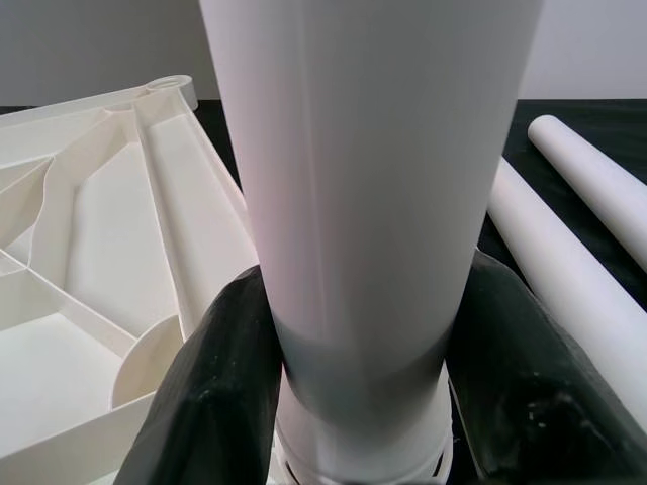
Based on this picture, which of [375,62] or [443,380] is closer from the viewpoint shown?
[375,62]

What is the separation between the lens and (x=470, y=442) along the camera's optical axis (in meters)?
0.067

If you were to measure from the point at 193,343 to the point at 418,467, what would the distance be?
0.058m

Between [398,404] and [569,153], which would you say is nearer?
[398,404]

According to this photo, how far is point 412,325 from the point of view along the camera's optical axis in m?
0.062

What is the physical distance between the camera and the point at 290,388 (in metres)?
0.080

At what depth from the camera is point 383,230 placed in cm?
5.3

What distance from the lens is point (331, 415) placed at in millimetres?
77

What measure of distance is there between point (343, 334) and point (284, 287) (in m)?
0.012

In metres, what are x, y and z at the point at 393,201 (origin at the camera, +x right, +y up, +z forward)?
(0.009, 0.005, 0.052)

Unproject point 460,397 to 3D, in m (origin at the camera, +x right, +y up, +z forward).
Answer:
(0.023, -0.027, 0.070)

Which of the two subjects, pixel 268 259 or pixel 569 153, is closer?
pixel 268 259

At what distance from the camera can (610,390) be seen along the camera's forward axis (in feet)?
0.197

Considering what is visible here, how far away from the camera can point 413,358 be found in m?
0.068

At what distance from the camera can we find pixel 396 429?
3.12 inches

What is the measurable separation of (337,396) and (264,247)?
3.1 centimetres

